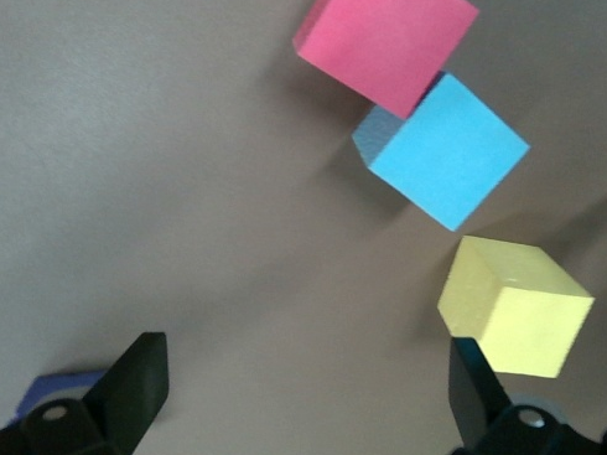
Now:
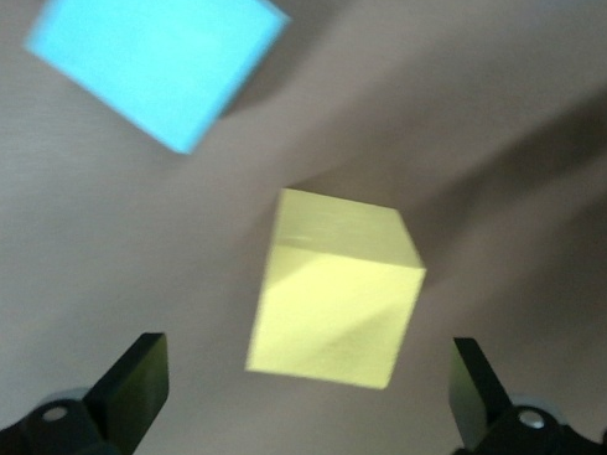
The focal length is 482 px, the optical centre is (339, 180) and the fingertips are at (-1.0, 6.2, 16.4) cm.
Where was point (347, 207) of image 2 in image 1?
[512, 249]
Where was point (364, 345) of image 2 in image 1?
[549, 350]
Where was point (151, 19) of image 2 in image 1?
[450, 150]
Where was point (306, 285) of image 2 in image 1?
[519, 313]
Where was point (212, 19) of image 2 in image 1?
[488, 149]
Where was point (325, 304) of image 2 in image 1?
[528, 324]
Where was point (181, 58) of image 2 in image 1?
[464, 173]
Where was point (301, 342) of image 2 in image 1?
[513, 351]
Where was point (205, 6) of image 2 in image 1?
[485, 142]
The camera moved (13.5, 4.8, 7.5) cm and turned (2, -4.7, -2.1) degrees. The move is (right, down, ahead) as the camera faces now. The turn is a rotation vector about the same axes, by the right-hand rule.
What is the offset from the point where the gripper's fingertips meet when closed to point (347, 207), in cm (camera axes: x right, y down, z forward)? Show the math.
Match in image 1: (512, 249)
Lens distortion: small
Corrected for the turn = (512, 249) rotated by (-2, 4.7, 2.1) degrees = (556, 276)
Shift in x = 556 − 347 = 209 px
Pixels from centre = 556 − 339 = 217 px
Depth = (focal length × move right − pixels from centre × move ahead) / shift = (482 × 13.5 − 217 × 7.5) / 209 = (6507 − 1627.5) / 209 = 4879.5 / 209 = 23.3 cm
Right of the camera = (x − centre x) × depth / focal length = (347 − 339) × 23.3 / 482 = 0.4 cm
Down from the camera = (y − centre y) × depth / focal length = (207 − 180) × 23.3 / 482 = 1.3 cm
Offset = (right, down, depth) − fingertips = (0.4, 1.3, 23.3) − (-1.0, 6.2, 16.4) = (1.4, -4.9, 6.9) cm
Would closing now pinch that exact spot? no
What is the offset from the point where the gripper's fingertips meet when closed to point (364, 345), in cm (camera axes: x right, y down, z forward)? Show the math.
Match in image 1: (549, 350)
Lens distortion: small
Corrected for the turn = (549, 350) rotated by (-2, 4.7, 2.1) degrees = (594, 385)
Shift in x = 594 − 364 = 230 px
Pixels from centre = 594 − 339 = 255 px
Depth = (focal length × move right − pixels from centre × move ahead) / shift = (482 × 13.5 − 255 × 7.5) / 230 = (6507 − 1912.5) / 230 = 4594.5 / 230 = 20.0 cm
Right of the camera = (x − centre x) × depth / focal length = (364 − 339) × 20.0 / 482 = 1.0 cm
Down from the camera = (y − centre y) × depth / focal length = (345 − 180) × 20.0 / 482 = 6.8 cm
Offset = (right, down, depth) − fingertips = (1.0, 6.8, 20.0) − (-1.0, 6.2, 16.4) = (2.0, 0.6, 3.6) cm
Would closing now pinch that exact spot? no
